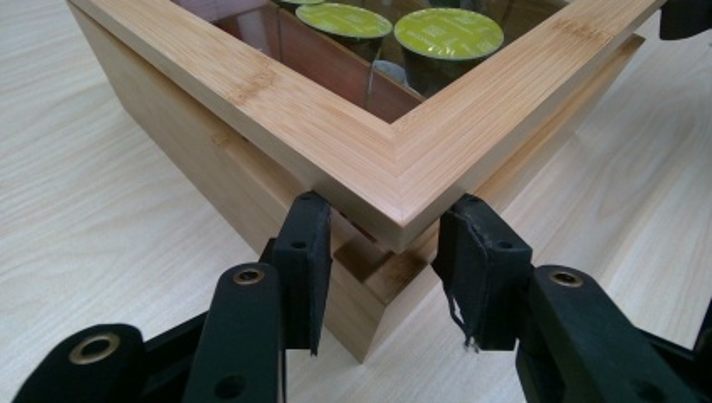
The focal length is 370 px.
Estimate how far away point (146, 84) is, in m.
0.166
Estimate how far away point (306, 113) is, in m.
0.096
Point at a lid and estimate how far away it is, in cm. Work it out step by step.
Position in the image: (449, 34)
Endpoints: (395, 34), (502, 34)
Span in pixels = 502 - 395 = 107 px
Real span ≈ 5.4 cm
Distance = focal length * real span / span in pixels = 370 * 5.4 / 107 = 18.7 cm
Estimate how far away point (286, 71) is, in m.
0.108
